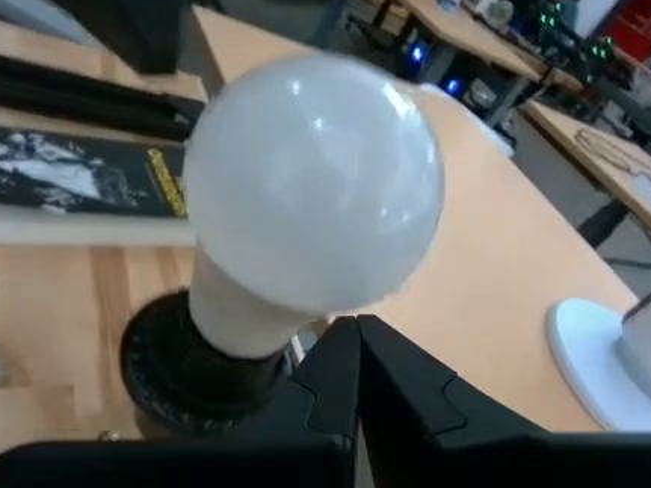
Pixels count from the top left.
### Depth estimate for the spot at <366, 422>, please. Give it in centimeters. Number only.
9.2

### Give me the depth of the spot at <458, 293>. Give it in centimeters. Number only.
63.2

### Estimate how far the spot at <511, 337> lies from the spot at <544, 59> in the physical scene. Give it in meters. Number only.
2.690

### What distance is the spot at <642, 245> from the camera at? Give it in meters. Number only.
3.603

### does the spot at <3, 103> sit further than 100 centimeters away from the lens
No.

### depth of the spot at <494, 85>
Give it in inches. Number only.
118.5

